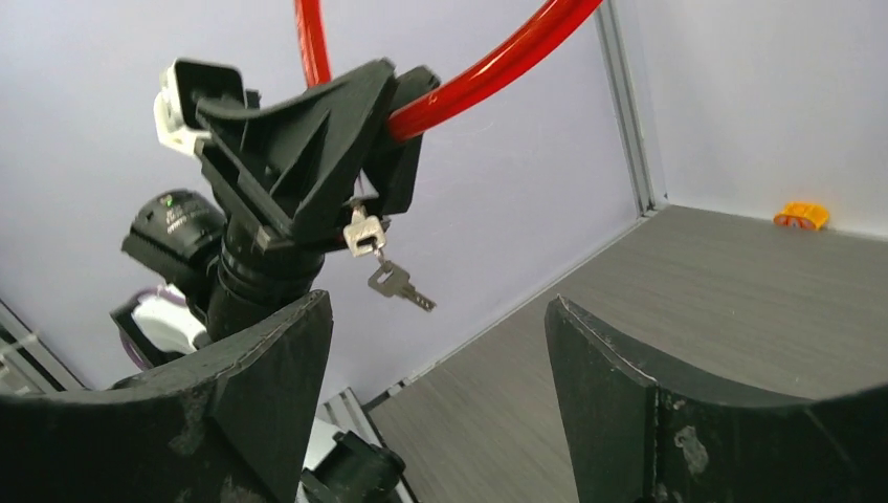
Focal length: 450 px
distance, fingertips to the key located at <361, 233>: 82mm
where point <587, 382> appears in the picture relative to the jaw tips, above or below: below
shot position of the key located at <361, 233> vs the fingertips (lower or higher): higher
